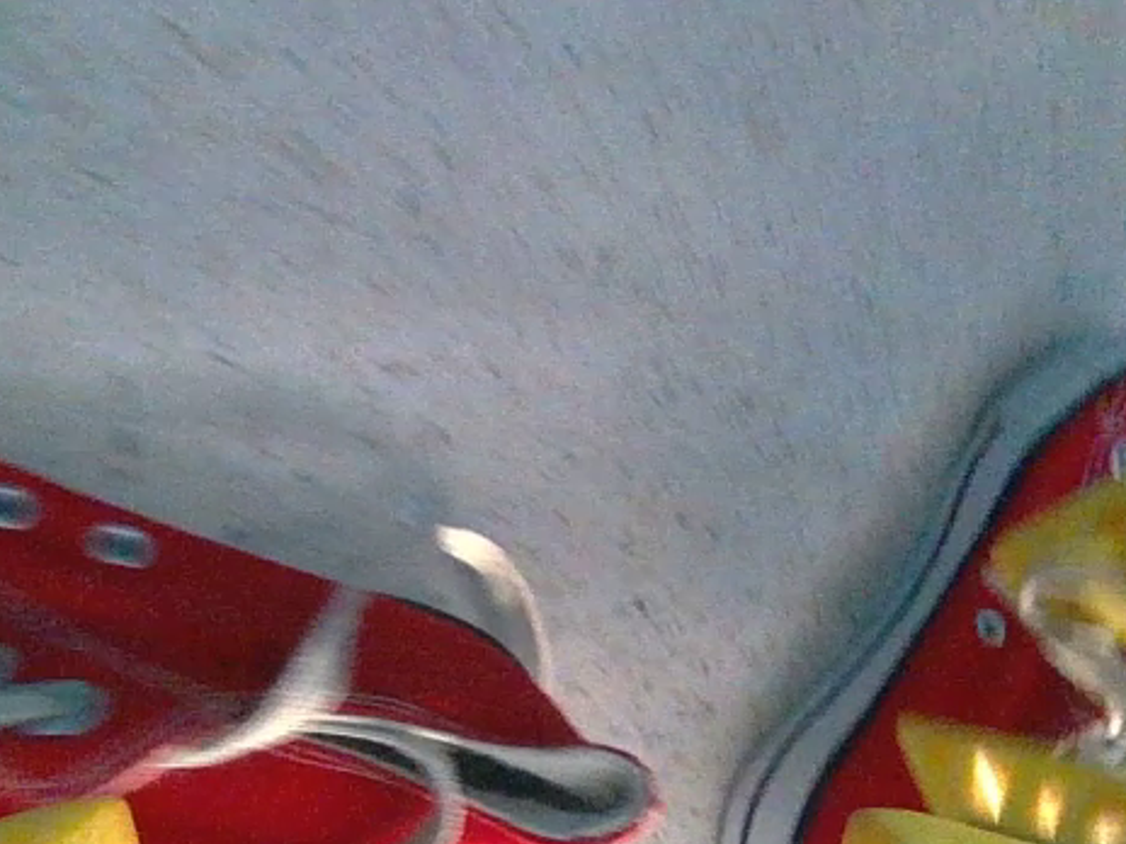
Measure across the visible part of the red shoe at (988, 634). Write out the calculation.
True size ≈ 6.4 cm
Endpoints: (901, 575), (1096, 707)
Apparent size = √((1096 - 901)² + (707 - 575)²) = 235 px
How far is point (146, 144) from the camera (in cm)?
19.3
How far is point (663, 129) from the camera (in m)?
0.25
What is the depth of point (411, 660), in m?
0.17
